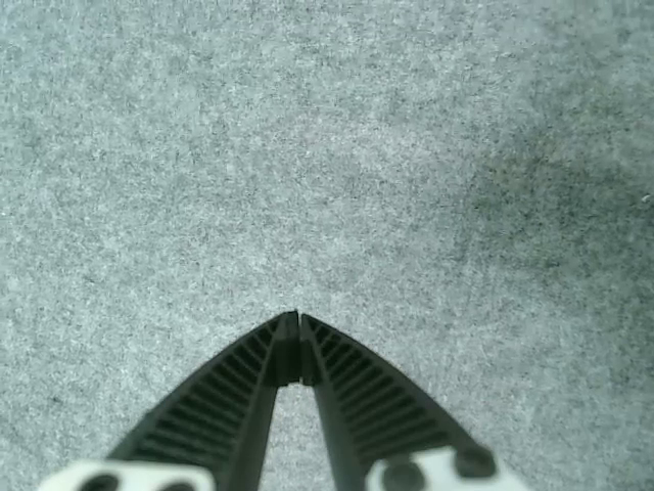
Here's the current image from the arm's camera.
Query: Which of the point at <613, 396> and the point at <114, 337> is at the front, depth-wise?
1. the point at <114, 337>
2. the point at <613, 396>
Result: 2.
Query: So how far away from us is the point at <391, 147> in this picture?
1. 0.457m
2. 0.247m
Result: 2.
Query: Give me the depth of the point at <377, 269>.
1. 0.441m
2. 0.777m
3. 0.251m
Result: 3.
